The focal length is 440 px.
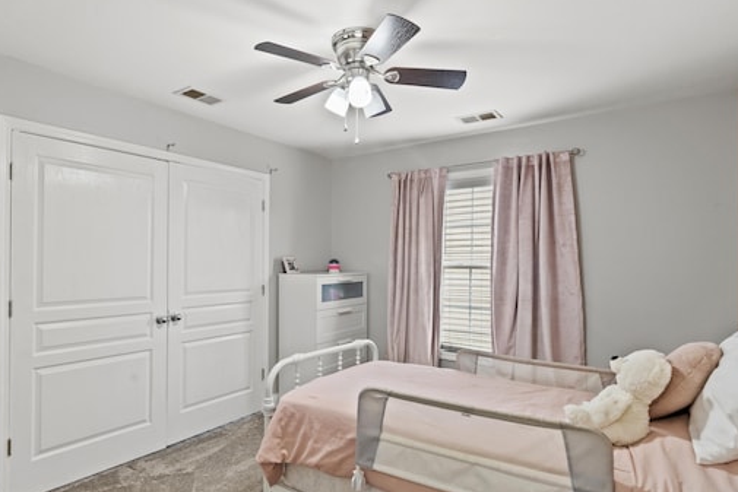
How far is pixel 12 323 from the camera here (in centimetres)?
228

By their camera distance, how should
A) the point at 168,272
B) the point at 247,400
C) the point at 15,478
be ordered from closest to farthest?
the point at 15,478 < the point at 168,272 < the point at 247,400

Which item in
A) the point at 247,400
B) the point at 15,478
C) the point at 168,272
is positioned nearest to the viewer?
the point at 15,478

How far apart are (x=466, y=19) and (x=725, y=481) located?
1985 millimetres

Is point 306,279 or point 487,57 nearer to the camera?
point 487,57

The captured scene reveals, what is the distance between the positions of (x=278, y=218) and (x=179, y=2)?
7.51 ft

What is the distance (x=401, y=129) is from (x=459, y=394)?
7.32ft

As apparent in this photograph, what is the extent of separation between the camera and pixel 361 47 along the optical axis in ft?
6.97

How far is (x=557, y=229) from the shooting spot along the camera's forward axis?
3.36 meters

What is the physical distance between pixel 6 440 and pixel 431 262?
3183 millimetres

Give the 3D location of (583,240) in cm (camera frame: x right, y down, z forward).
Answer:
(158, -3, 333)

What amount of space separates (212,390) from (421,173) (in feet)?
8.49

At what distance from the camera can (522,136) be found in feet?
11.8

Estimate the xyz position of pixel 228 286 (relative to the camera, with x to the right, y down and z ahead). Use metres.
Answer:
(-1.16, 0.34, 3.51)

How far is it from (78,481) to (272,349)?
1.75m

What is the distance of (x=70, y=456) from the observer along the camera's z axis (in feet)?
8.13

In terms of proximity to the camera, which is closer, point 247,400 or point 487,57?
point 487,57

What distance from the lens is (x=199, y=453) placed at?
291 centimetres

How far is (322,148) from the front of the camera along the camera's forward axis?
4.27m

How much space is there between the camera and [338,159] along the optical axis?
462 centimetres

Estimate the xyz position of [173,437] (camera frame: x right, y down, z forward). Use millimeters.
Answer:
(-1448, 1414, 3054)

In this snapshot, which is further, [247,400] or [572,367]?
[247,400]

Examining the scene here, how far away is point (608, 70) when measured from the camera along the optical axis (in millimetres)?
2629
